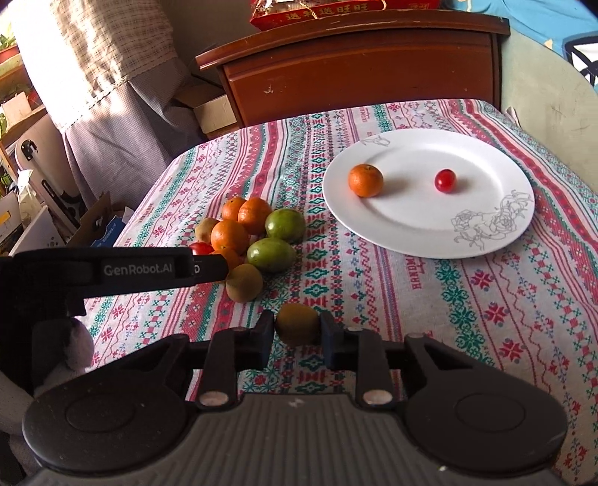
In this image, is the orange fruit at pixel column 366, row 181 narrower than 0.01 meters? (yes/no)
no

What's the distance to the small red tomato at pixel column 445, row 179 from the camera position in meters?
It's about 0.212 meters away.

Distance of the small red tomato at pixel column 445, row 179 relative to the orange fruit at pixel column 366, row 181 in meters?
My estimate is 0.072 meters.

